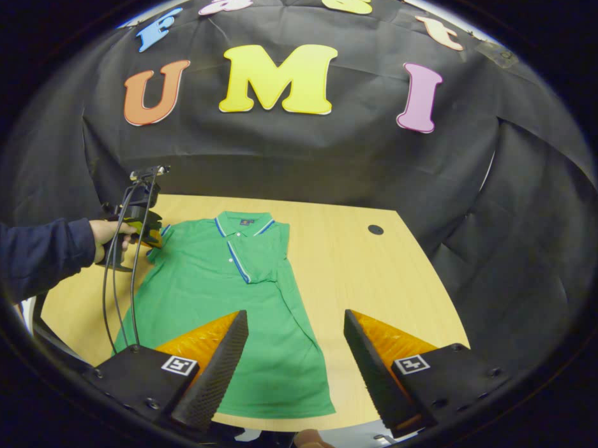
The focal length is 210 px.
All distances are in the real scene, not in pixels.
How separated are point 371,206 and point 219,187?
1.955ft

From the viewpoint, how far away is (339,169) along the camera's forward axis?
677mm

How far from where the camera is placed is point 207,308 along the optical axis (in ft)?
1.12

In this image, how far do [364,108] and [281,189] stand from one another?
0.44 metres

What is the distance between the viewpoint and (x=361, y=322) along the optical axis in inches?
4.62

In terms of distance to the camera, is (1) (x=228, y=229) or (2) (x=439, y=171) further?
(2) (x=439, y=171)

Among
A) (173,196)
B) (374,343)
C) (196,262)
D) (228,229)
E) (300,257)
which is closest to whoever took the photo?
(374,343)

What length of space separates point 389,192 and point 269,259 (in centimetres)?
54.6

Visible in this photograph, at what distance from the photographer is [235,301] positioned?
37.1 centimetres

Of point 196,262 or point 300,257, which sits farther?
point 300,257

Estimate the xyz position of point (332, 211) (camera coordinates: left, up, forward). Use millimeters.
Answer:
(-119, 52, 727)

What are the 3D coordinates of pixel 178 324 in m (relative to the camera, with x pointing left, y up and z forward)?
(0.230, -0.217, 0.295)

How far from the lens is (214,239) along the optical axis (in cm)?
52.6

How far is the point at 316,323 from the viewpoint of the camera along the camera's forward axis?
1.136 feet

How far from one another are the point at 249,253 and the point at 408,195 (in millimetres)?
648

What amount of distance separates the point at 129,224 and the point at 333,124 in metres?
0.63

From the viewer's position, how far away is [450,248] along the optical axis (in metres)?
0.80

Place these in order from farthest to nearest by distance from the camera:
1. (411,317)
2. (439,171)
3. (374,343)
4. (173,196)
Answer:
(173,196) → (439,171) → (411,317) → (374,343)

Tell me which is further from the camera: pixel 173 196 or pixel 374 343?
pixel 173 196

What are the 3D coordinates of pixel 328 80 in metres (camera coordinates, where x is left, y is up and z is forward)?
(-0.096, 0.506, 0.479)

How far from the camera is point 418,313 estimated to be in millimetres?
364

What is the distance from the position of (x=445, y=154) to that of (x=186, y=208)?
3.280 feet

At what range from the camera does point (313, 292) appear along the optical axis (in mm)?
414
